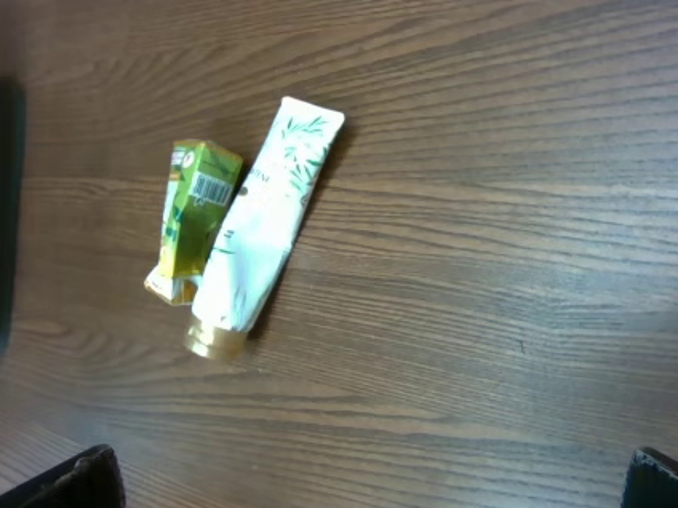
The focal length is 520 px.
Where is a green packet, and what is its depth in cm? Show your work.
Position in the image: (205, 165)
Opposite edges: (166, 301), (211, 143)
Size in the image = √((211 − 166)² + (301 − 143)²) = 164 px
Real size ≈ 13.2 cm
Distance = focal length × real size ÷ size in the image = 520 × 13.2 ÷ 164 = 41.9 cm
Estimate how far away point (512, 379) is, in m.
0.344
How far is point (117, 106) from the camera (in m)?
0.531
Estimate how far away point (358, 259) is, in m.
0.399
